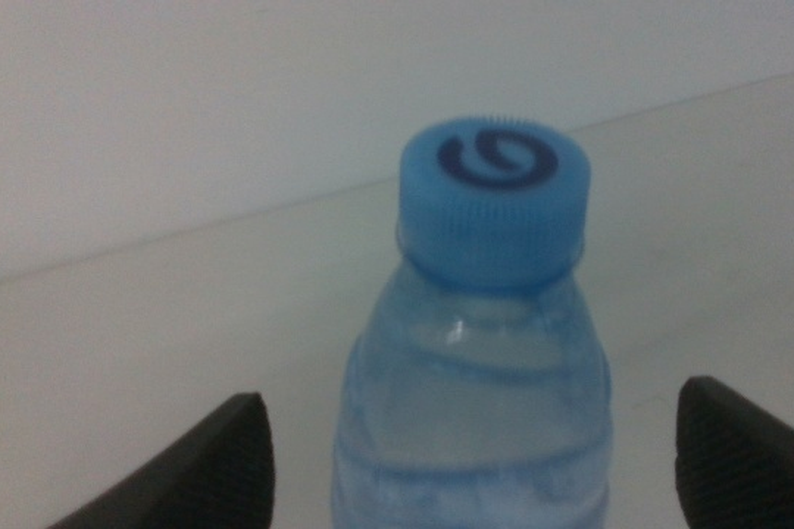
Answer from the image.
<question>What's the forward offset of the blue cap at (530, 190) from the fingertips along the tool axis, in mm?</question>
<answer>The blue cap at (530, 190): 319 mm.</answer>
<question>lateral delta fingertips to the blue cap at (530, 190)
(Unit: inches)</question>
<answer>Probably 1.8 in to the right.</answer>
